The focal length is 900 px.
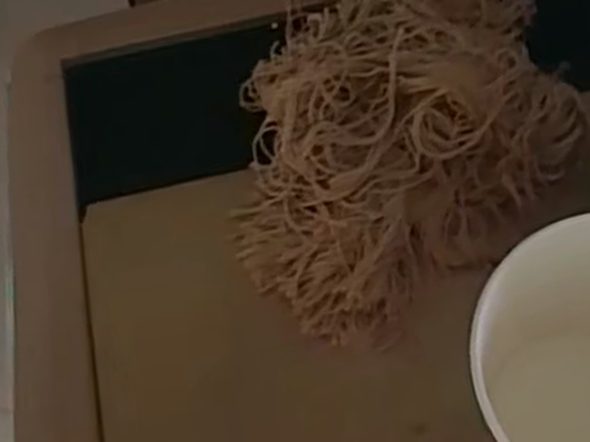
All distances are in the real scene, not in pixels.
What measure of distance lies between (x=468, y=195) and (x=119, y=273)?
250 mm

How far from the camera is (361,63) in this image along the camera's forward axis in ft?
2.011

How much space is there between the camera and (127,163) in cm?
68.6

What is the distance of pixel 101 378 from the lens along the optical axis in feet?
2.018

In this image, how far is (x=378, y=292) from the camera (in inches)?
23.30

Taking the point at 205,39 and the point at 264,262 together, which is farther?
the point at 205,39

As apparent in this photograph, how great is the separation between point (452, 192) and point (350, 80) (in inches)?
4.05

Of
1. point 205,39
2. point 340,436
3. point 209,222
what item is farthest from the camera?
point 205,39

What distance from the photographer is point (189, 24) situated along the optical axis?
0.736 meters

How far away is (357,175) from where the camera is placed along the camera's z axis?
0.600 m

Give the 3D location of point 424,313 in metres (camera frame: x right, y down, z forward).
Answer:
(0.086, 0.061, 0.597)

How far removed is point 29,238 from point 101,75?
14.5 cm

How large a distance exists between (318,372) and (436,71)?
0.211m

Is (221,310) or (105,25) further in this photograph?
(105,25)

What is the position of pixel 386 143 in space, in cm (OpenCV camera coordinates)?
(6.1, -5.2, 59.9)

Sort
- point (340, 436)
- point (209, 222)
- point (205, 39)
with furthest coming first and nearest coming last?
point (205, 39) > point (209, 222) > point (340, 436)

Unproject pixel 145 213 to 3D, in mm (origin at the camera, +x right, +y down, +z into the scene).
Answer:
(-109, -5, 660)

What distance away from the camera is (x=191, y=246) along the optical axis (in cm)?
64.0

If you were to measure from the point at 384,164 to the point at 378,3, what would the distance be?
132 mm

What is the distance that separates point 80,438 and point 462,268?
28.0 cm

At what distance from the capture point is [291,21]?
0.726 meters

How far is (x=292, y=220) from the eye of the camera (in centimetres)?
61.7
